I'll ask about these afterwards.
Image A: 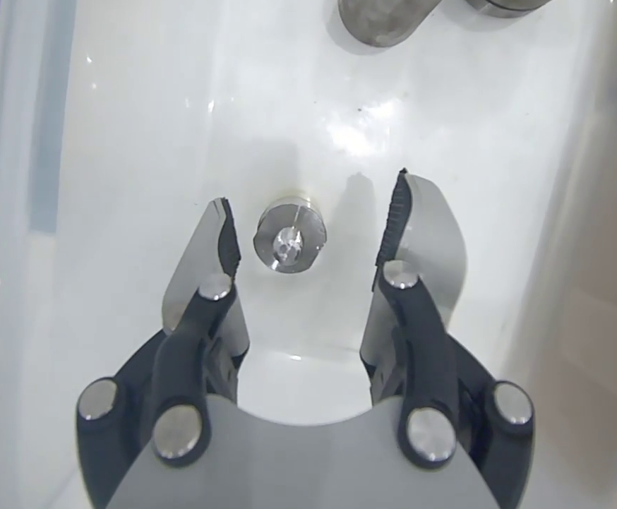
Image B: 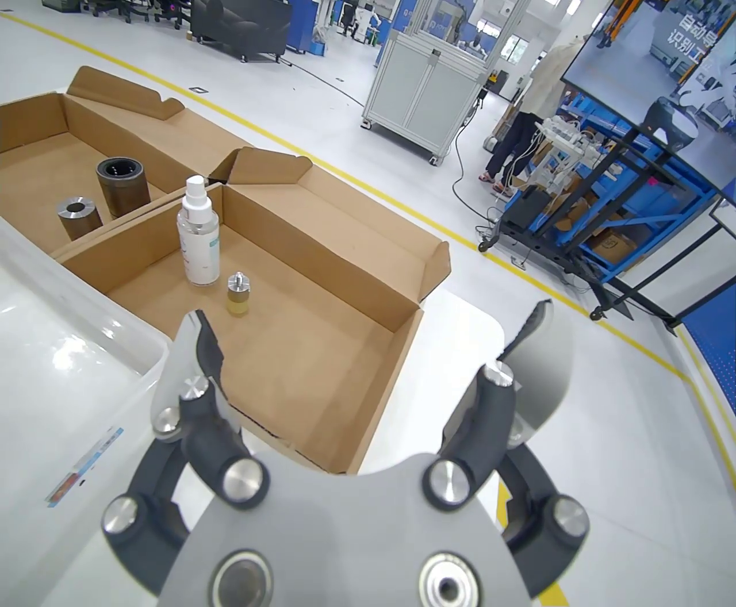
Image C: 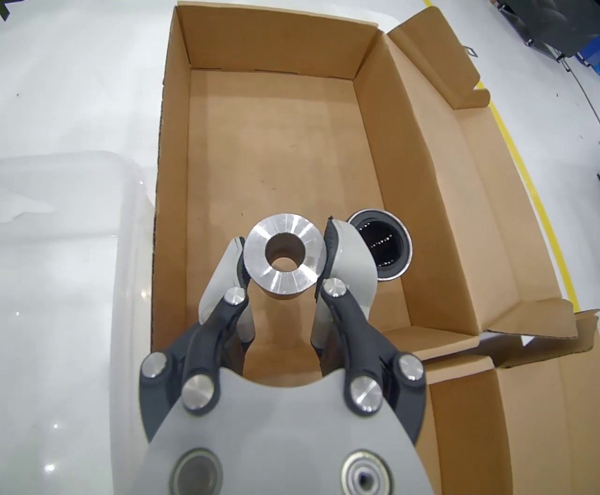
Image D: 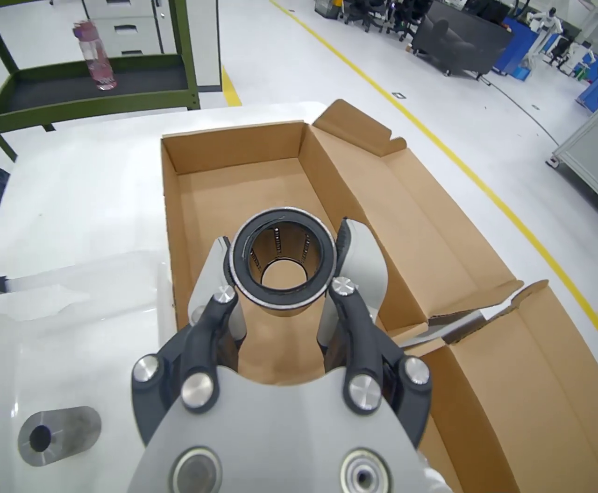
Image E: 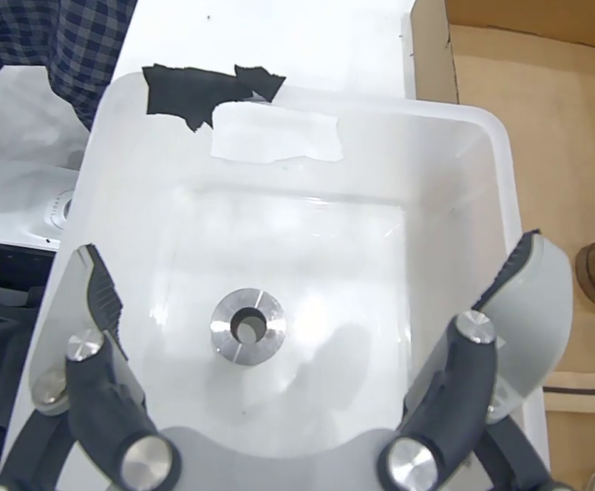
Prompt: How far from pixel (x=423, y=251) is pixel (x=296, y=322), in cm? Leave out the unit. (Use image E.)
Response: 10.0

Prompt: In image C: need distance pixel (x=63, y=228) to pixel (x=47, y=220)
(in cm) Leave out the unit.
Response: 2.0

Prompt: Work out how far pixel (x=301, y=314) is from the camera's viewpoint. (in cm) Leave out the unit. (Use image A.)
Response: 17.5

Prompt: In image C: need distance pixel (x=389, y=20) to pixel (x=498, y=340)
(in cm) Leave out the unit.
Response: 48.9

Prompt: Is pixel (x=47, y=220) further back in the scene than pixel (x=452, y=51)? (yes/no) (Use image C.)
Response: No

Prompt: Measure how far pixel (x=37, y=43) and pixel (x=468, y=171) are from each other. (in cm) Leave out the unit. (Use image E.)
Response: 50.4

